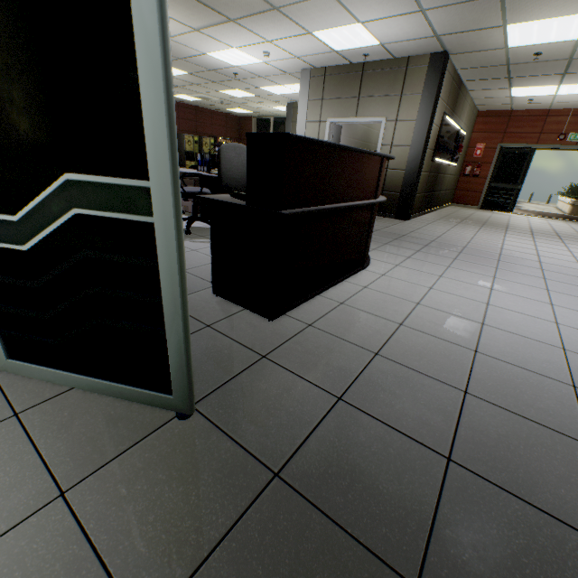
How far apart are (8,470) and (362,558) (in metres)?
1.22

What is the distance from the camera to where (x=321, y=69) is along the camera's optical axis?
716 centimetres

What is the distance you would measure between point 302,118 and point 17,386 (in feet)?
27.3

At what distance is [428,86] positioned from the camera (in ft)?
19.5

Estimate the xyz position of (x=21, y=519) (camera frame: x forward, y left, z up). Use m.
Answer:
(0.88, 0.81, -0.70)

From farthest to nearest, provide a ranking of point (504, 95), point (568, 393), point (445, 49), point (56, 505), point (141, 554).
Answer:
point (504, 95) > point (445, 49) > point (568, 393) > point (56, 505) > point (141, 554)

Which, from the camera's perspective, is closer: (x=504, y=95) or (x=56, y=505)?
(x=56, y=505)

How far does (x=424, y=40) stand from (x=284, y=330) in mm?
6320

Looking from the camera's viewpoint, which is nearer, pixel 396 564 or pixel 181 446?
pixel 396 564

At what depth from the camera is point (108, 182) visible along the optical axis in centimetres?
93

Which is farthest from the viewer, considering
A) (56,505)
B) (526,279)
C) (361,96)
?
(361,96)

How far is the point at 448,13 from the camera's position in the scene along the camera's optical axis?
4.34 metres

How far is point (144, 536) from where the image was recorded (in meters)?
0.86

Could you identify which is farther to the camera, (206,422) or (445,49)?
(445,49)

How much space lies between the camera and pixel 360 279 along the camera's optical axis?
3023 millimetres

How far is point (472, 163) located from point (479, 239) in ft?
24.0

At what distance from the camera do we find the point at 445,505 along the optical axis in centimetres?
101

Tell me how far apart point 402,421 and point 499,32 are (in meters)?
6.60

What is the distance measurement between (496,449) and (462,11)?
5.87 m

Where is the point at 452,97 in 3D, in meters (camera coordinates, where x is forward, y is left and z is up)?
(7.04, -3.97, 4.67)

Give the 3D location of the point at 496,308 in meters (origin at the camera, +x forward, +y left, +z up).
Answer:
(2.61, -1.87, -0.18)

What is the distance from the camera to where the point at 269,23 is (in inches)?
201

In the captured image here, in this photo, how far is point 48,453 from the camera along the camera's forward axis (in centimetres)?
107
